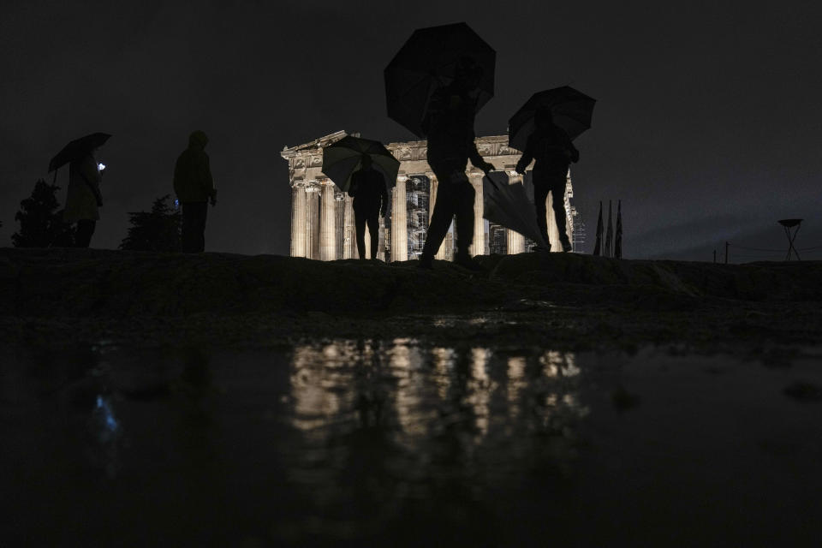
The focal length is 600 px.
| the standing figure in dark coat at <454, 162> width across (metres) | 0.53 |
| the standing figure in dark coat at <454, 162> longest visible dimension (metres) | 1.63 |
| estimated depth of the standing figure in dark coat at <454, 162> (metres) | 4.85 |
